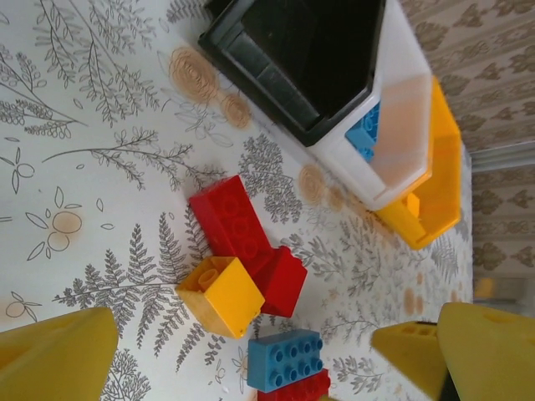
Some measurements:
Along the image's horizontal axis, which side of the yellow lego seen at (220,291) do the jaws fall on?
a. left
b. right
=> b
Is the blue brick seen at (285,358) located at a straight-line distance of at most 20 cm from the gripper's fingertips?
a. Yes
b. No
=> a
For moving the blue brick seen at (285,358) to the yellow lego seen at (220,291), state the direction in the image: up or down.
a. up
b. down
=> a
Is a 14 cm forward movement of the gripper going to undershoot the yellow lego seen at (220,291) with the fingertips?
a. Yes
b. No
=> b
